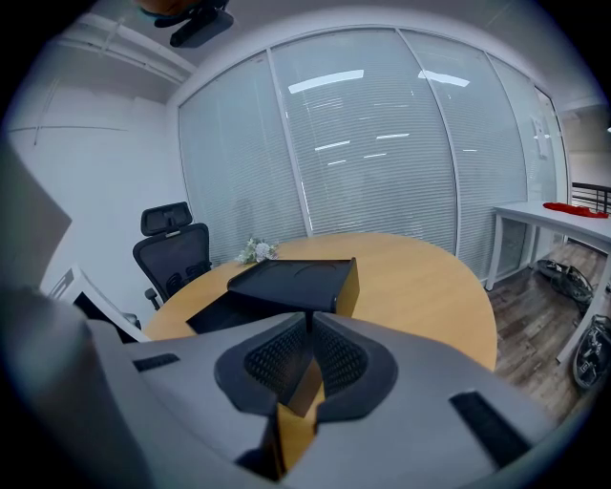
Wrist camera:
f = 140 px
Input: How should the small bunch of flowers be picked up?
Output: Grip it gently and low down so the petals aren't crushed.
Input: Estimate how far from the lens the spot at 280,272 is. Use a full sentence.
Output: The spot at 280,272 appears at a camera distance of 29.1 cm.
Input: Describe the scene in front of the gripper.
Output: The gripper is over a round wooden table in an office, with a black and yellowish box-like object on it and some pale flowers behind. A black office chair stands to the left, and glass partitions with blinds run across the back. On the right is a white table with something red on top, standing on a wood-look floor.
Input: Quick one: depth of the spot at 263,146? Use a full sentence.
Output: From the viewpoint of this photo, the spot at 263,146 is 83.9 cm away.
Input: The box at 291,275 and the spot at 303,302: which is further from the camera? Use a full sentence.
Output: Looking at the box at 291,275 and the spot at 303,302, the one further back is the box at 291,275.
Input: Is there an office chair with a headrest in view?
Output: Yes, a black one with a headrest is on the left.
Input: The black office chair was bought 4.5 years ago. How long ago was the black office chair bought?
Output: 4.5 years ago
